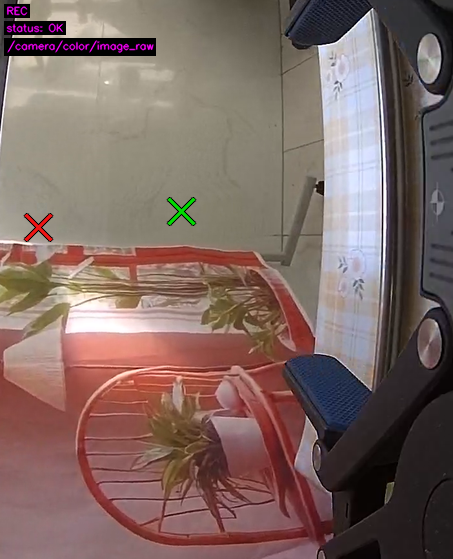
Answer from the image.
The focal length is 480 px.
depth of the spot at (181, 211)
about 5.1 feet
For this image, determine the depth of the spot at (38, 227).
about 4.5 feet
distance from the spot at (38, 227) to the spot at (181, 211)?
about 1.5 feet
